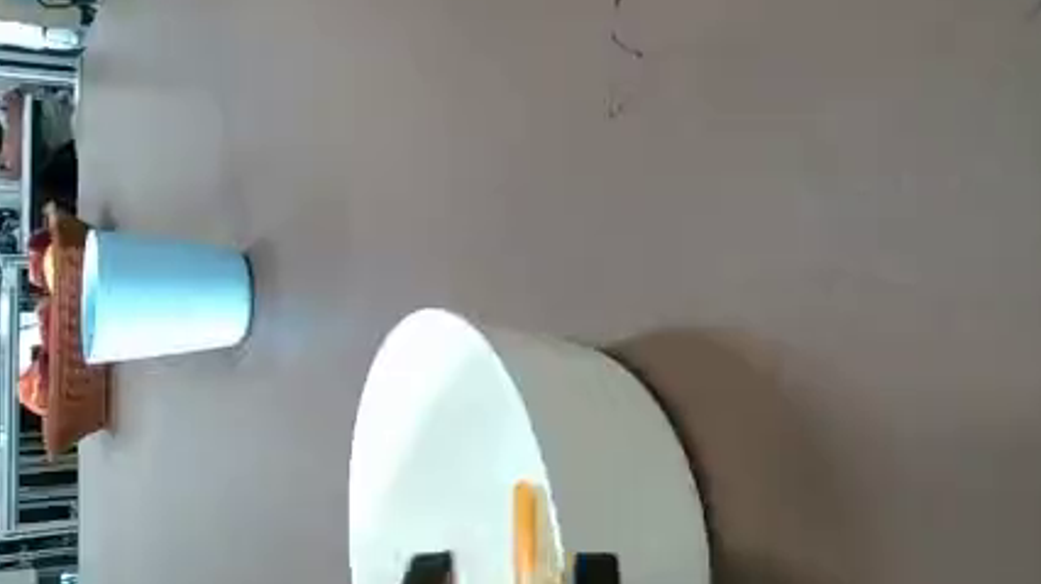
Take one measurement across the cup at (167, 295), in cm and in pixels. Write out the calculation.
True size ≈ 6.5 cm
Opposite edges: (167, 240), (167, 355)
Size in the image = 355 - 240 = 115 px
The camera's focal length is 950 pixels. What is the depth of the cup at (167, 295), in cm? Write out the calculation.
Distance = focal length · true size / size in the image = 950 · 6.5 / 115 = 53.7 cm
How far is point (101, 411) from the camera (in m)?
1.14
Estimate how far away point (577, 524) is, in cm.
17.8
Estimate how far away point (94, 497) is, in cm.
126.5
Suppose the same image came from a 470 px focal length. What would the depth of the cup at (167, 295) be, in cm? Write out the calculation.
Distance = focal length · true size / size in the image = 470 · 6.5 / 115 = 26.6 cm
